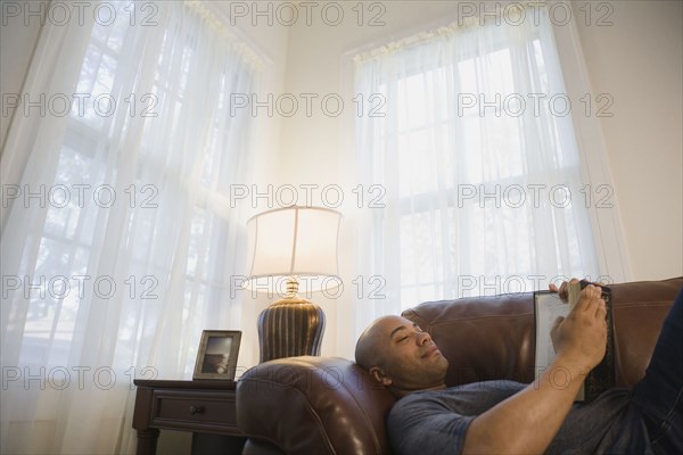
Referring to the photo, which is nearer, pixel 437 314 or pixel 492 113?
pixel 437 314

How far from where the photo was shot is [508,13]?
93.0 inches

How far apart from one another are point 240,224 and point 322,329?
86cm

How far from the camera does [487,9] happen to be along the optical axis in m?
2.44

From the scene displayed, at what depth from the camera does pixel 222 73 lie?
250 cm

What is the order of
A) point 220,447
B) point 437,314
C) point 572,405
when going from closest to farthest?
point 572,405, point 437,314, point 220,447

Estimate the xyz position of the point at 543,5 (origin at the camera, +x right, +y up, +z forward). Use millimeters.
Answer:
(1032, 1137, 2299)

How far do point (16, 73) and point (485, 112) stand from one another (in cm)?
200

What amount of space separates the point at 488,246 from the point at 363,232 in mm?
648

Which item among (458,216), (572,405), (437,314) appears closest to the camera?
(572,405)

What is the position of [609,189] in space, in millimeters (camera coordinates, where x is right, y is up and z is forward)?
(1145, 163, 1923)

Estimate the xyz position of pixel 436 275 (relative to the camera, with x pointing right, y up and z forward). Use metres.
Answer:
(0.45, -0.23, 2.11)

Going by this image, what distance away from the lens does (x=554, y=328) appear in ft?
3.20

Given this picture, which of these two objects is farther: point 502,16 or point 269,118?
point 269,118

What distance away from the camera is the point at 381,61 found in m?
2.70

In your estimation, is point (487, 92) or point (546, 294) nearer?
point (546, 294)

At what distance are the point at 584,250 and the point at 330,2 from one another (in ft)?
7.85

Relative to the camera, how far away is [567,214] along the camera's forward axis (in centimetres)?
195

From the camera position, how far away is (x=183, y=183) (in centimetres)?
211

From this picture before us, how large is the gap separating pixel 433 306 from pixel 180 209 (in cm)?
124

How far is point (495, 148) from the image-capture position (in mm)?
2189

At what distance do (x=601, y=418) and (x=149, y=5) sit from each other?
7.65 ft

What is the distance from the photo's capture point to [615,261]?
1819mm
